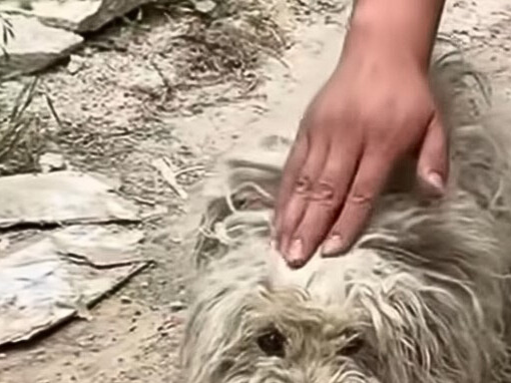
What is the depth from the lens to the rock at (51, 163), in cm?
241.4
